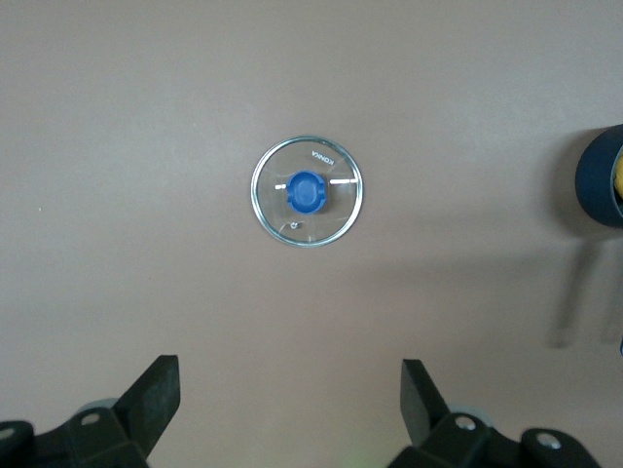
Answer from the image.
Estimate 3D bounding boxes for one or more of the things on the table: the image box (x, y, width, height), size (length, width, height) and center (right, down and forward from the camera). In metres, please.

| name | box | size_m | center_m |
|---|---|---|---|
| round glass lid | [251, 136, 112, 111] | [0.168, 0.167, 0.056] | [-0.007, -0.062, 0.566] |

